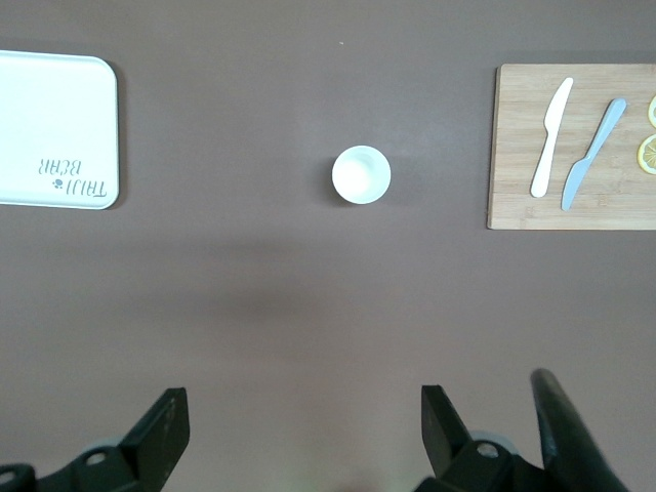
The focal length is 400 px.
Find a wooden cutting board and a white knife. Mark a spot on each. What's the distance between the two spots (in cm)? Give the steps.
Wooden cutting board: pixel (616, 197), depth ≈ 59.1 cm
White knife: pixel (557, 108), depth ≈ 57.0 cm
Difference in the image plane ≈ 16.3 cm
Depth difference = 59.1 − 57.0 = 2.1 cm
Straight-line distance = √(difference in the image plane² + depth difference²) = √(16.3² + 2.1²) = 16.4 cm
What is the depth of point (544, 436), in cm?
11.7
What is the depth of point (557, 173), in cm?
58.6
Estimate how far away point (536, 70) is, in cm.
56.4
